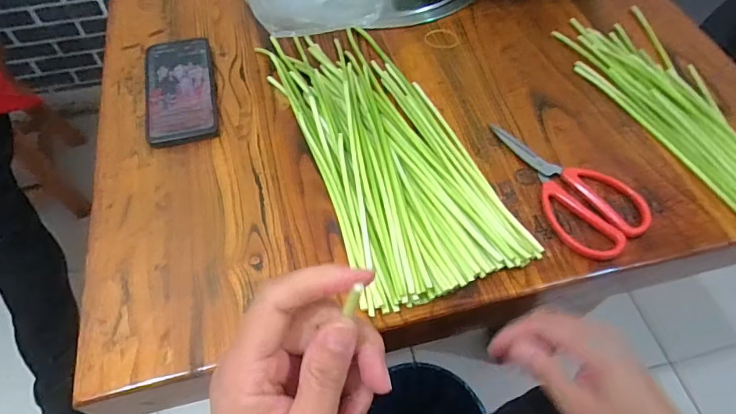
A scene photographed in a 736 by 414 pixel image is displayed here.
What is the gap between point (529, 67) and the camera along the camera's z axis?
1.964 ft

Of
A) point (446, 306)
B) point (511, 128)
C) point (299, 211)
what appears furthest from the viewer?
point (511, 128)

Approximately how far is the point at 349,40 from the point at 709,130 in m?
0.442

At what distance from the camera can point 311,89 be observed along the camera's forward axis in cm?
53.4

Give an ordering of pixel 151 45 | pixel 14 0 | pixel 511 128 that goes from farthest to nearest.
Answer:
pixel 14 0 > pixel 151 45 > pixel 511 128

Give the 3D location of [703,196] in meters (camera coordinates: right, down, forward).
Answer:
(0.357, -0.011, 0.492)

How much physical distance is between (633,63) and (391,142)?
35.2 cm

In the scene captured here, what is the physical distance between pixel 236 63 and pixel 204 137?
129mm

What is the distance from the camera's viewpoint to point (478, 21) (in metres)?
0.646

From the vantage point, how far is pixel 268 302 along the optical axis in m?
0.190

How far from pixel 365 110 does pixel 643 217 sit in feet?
1.005

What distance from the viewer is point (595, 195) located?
478 mm

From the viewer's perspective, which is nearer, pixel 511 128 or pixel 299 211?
pixel 299 211

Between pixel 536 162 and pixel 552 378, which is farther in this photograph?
pixel 536 162

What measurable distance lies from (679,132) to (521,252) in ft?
0.893

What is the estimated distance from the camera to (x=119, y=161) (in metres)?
0.497

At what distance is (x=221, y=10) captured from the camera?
65.4cm

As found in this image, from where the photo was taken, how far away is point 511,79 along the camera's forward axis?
0.585 meters

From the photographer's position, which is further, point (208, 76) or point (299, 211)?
point (208, 76)

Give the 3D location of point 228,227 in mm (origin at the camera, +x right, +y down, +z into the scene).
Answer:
(-137, 20, 454)

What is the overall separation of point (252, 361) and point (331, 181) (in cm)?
30.3

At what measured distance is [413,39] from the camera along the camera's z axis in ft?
2.025

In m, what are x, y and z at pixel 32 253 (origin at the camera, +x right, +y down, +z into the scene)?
(-0.737, 0.101, 1.014)
